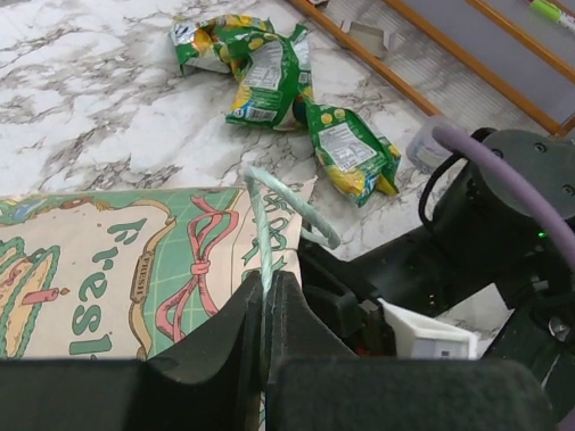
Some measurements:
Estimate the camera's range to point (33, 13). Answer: I'd estimate 57.6 centimetres.
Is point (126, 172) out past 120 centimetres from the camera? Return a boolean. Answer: false
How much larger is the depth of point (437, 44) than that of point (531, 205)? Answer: 56.6 centimetres, approximately.
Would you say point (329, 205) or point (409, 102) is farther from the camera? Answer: That's point (409, 102).
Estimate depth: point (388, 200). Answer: Depth: 55.5 centimetres.
